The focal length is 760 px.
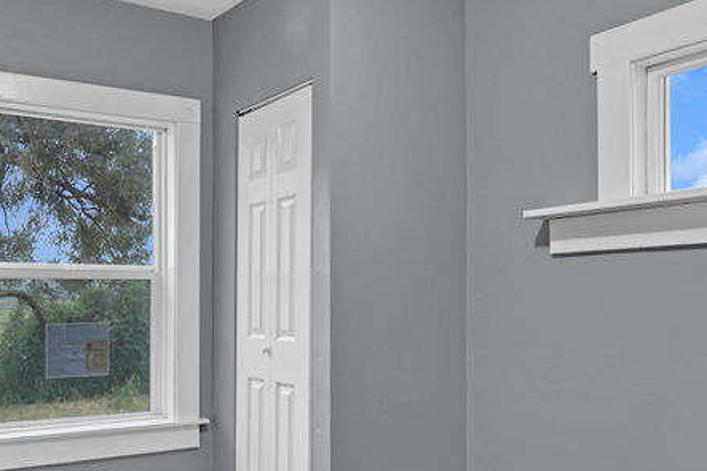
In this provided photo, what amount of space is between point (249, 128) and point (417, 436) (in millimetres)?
1570

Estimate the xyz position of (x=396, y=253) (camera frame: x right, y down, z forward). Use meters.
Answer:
(0.16, 0.08, 3.16)

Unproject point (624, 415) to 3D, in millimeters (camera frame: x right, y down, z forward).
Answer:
(936, 644, 2774)

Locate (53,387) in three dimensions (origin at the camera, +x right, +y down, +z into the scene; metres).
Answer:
(-1.39, 0.70, 3.31)

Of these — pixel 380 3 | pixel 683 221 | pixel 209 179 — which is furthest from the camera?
pixel 209 179

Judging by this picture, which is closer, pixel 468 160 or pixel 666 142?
pixel 666 142

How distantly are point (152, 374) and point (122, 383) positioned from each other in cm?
17

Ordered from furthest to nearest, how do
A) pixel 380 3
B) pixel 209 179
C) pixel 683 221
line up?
pixel 209 179 → pixel 380 3 → pixel 683 221

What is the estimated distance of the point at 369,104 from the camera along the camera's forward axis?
311cm

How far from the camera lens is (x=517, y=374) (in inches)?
124

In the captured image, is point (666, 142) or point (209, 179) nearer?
point (666, 142)

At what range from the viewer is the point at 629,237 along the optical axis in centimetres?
278

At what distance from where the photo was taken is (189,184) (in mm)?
3692

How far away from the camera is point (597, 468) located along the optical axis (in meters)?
2.84

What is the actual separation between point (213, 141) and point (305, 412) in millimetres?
1513

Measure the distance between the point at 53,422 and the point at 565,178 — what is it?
95.5 inches

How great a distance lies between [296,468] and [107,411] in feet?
3.35

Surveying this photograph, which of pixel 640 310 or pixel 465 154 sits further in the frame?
pixel 465 154

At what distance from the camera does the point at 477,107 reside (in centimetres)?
341

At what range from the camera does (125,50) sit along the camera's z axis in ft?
11.7

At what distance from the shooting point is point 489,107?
3.36m

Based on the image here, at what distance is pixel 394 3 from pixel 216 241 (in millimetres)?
1381

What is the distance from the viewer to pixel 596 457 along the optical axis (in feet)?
9.33
